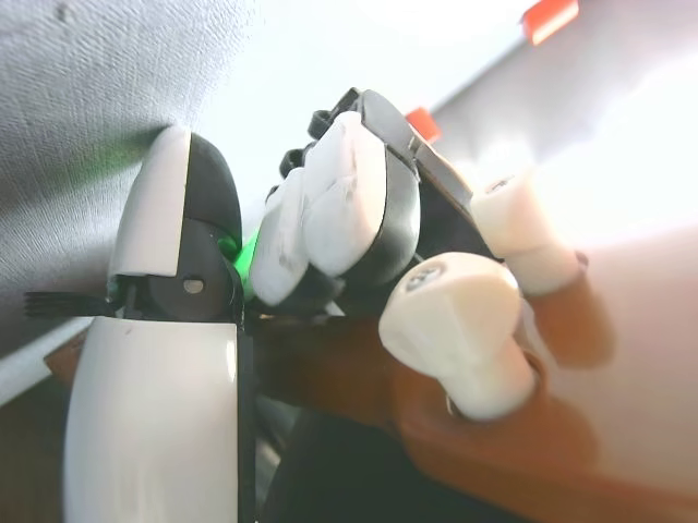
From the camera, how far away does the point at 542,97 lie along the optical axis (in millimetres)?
386

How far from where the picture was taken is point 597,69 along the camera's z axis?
339 millimetres

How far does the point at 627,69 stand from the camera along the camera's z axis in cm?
32.5

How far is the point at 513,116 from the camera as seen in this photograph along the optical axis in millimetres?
417

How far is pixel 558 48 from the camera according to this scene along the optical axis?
1.132ft

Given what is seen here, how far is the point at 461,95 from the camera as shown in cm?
43.1

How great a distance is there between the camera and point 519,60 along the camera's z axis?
1.217 feet

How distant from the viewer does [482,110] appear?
0.43 metres

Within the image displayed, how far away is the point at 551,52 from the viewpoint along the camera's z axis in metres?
0.35
